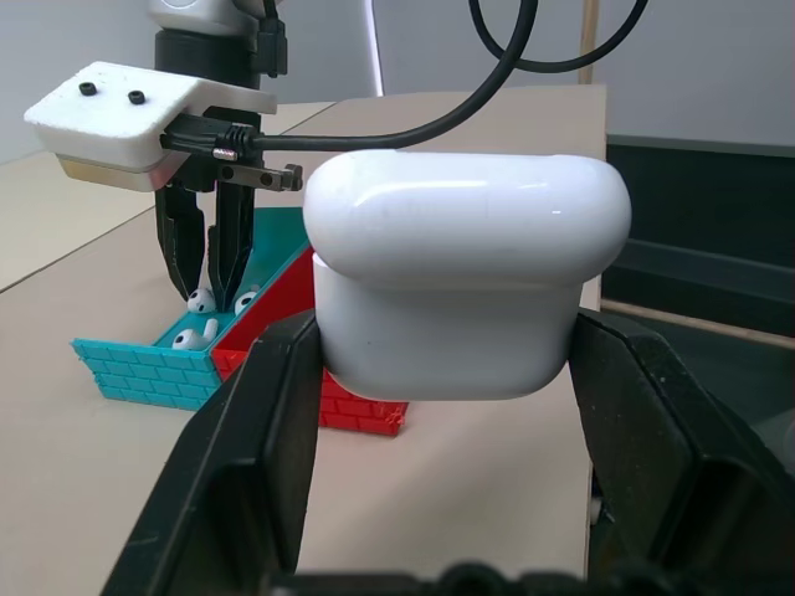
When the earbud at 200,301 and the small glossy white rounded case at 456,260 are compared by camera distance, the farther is the earbud.
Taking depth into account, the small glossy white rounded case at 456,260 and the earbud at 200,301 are 22 centimetres apart.
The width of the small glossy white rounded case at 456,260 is 5 centimetres.
